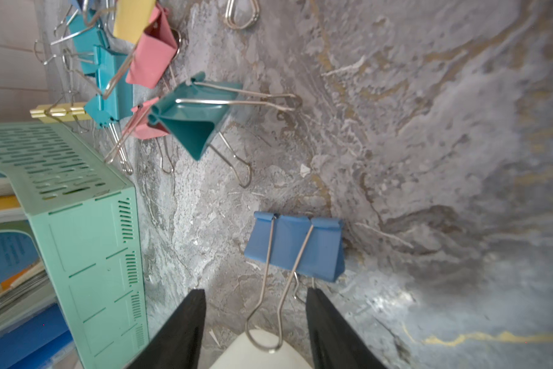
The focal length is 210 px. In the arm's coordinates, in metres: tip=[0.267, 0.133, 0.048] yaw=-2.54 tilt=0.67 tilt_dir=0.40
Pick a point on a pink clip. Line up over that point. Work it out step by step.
Pink clip: at (157, 46)
Spot straight below the gripper: (281, 274)
Offset right in the picture ≈ -0.097 m
Offset up in the picture ≈ 0.110 m
Picture right, in the arm's axes = (cos(yaw), sin(yaw)) = (cos(-2.54), sin(-2.54)) = (-0.824, -0.566)
Picture up, in the arm's axes = (-sin(yaw), cos(yaw)) = (0.566, -0.824)
Move = offset right × picture right + offset up × picture up = -0.097 × (-0.824, -0.566) + 0.110 × (0.566, -0.824) = (0.142, -0.036) m
New position = tip + move = (0.267, 0.133) + (0.142, -0.036) = (0.409, 0.097) m
Distance to move = √(0.142² + (-0.036)²) = 0.146 m
Already lined up (within 0.02 m)? 0.146 ≥ 0.02, so no
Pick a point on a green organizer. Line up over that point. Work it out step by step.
Green organizer: at (75, 196)
Spot straight below the gripper: (281, 274)
Offset right in the picture ≈ -0.221 m
Offset up in the picture ≈ -0.004 m
Picture right, in the arm's axes = (cos(yaw), sin(yaw)) = (cos(-2.54), sin(-2.54)) = (-0.824, -0.566)
Picture up, in the arm's axes = (-sin(yaw), cos(yaw)) = (0.566, -0.824)
Move = offset right × picture right + offset up × picture up = -0.221 × (-0.824, -0.566) + (-0.004) × (0.566, -0.824) = (0.180, 0.128) m
New position = tip + move = (0.267, 0.133) + (0.180, 0.128) = (0.447, 0.261) m
Distance to move = √(0.180² + 0.128²) = 0.221 m
Already lined up (within 0.02 m)? 0.221 ≥ 0.02, so no
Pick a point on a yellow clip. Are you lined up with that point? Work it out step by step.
Yellow clip: at (126, 12)
Spot straight below the gripper: (281, 274)
Offset right in the picture ≈ -0.131 m
Offset up in the picture ≈ 0.135 m
Picture right, in the arm's axes = (cos(yaw), sin(yaw)) = (cos(-2.54), sin(-2.54)) = (-0.824, -0.566)
Picture up, in the arm's axes = (-sin(yaw), cos(yaw)) = (0.566, -0.824)
Move = offset right × picture right + offset up × picture up = -0.131 × (-0.824, -0.566) + 0.135 × (0.566, -0.824) = (0.184, -0.037) m
New position = tip + move = (0.267, 0.133) + (0.184, -0.037) = (0.451, 0.096) m
Distance to move = √(0.184² + (-0.037)²) = 0.188 m
Lined up (within 0.02 m)? 0.188 ≥ 0.02, so no
